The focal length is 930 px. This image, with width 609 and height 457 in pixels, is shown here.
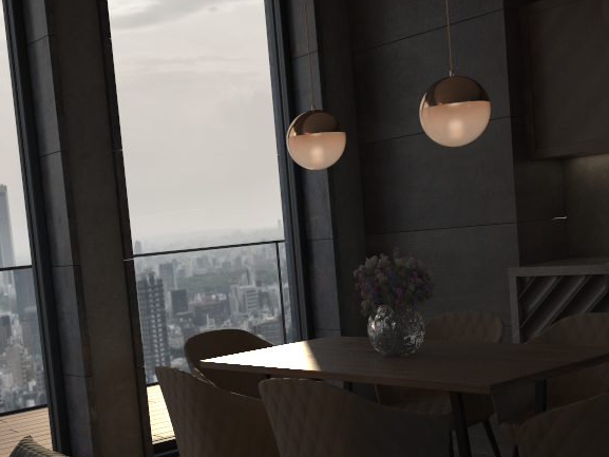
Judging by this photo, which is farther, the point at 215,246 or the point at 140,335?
the point at 215,246

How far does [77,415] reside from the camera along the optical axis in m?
4.95

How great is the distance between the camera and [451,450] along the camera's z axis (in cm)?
393

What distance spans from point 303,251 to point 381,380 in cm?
324

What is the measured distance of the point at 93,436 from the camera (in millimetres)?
4864

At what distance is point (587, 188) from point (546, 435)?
3.21 meters

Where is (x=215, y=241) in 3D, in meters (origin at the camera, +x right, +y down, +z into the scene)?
(-0.56, 0.08, 5.87)

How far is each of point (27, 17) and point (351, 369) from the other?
2880mm

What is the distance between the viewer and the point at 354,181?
635 centimetres

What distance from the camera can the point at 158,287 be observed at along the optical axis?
5565 mm

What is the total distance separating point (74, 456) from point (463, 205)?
2741 mm

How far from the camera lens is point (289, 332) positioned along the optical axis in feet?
20.5

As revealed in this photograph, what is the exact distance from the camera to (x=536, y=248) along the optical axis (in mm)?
5628

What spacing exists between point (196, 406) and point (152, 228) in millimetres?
2528

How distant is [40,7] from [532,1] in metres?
2.80

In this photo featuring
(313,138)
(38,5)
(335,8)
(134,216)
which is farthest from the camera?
(335,8)

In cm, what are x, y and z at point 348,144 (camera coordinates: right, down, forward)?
(29, -55, 633)

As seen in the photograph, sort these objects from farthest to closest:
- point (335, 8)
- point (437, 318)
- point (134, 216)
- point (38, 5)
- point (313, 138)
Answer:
point (335, 8)
point (134, 216)
point (38, 5)
point (437, 318)
point (313, 138)

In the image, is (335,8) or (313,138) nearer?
(313,138)

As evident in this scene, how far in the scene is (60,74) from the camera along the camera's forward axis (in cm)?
492

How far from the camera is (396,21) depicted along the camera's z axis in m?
6.09

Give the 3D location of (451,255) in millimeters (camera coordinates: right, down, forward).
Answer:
(898, 176, 5870)

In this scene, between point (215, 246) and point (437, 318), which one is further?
point (215, 246)
